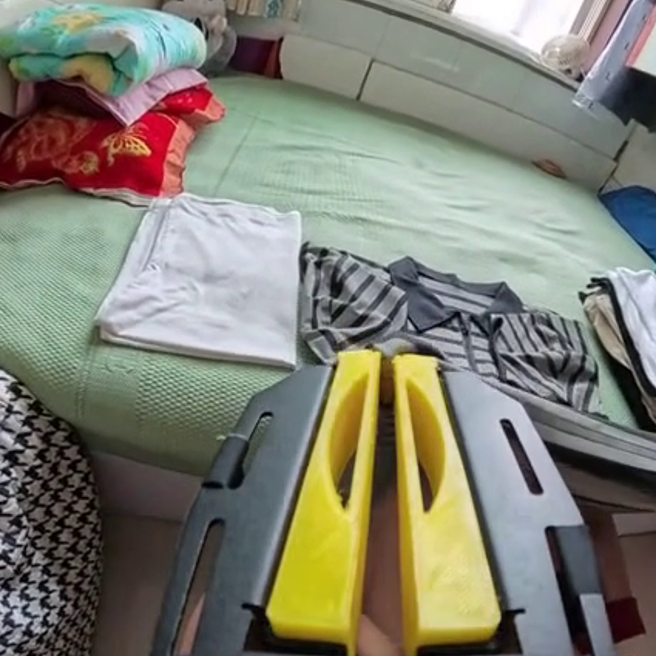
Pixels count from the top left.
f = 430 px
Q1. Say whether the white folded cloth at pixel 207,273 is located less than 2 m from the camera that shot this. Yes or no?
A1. yes

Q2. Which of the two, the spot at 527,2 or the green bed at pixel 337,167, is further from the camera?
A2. The more distant is the spot at 527,2.

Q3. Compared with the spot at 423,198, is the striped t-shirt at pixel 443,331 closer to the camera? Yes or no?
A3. yes

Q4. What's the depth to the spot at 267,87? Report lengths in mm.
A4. About 1656 mm from the camera.

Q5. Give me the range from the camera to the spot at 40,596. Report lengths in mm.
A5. Somewhere near 471 mm.

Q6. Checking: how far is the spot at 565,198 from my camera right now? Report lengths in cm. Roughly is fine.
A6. Somewhere near 170 cm.

